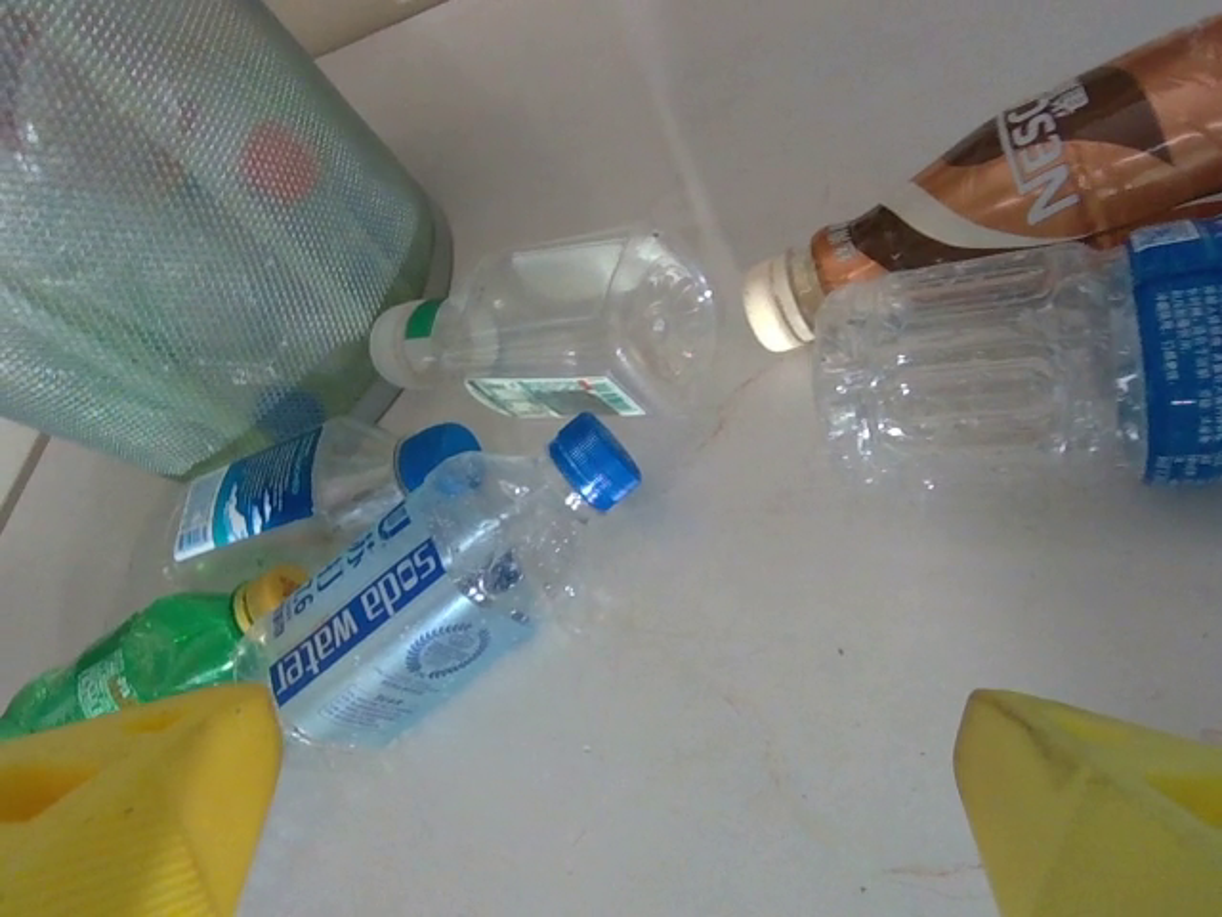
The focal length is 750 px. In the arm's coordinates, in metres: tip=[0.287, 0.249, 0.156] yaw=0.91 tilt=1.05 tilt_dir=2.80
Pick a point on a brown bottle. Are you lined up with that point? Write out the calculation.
Brown bottle: pixel (1070, 134)
Where the gripper would land if it went straight down: (862, 805)
Gap right in the image ≈ 0.089 m
Gap up in the image ≈ 0.151 m
Image right, in the arm's axes = (cos(yaw), sin(yaw)) = (cos(0.91), sin(0.91)) = (0.614, 0.790)
Image up, in the arm's axes = (-sin(yaw), cos(yaw)) = (-0.790, 0.614)
Move = gap right × image right + gap up × image up = 0.089 × (0.614, 0.790) + 0.151 × (-0.790, 0.614) = (-0.065, 0.163) m
New position = tip + move = (0.287, 0.249) + (-0.065, 0.163) = (0.222, 0.412) m
Length of the move = √((-0.065)² + 0.163²) = 0.175 m
Lined up (within 0.02 m)? 0.175 ≥ 0.02, so no
